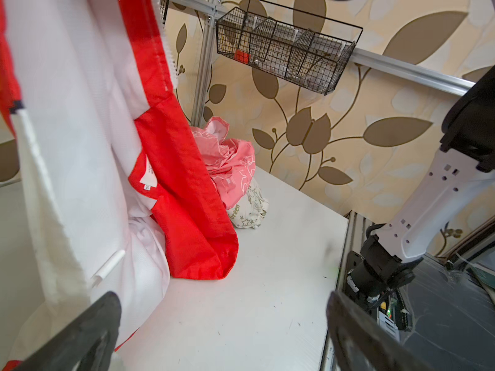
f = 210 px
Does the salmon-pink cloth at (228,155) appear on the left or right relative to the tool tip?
Right
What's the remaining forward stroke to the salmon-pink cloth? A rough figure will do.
41cm
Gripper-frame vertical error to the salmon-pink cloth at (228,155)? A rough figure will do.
Down: 7cm
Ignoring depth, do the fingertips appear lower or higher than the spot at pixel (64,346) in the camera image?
Higher
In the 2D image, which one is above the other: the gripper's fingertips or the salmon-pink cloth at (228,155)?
The salmon-pink cloth at (228,155)
